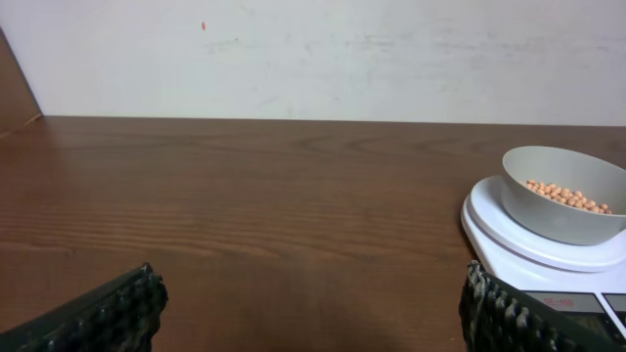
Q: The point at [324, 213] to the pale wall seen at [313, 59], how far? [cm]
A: 30.6
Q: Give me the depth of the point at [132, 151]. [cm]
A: 50.3
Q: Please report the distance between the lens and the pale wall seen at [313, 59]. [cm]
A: 55.5
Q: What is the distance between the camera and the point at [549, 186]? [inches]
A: 13.7
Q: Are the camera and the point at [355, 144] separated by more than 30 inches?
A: nope
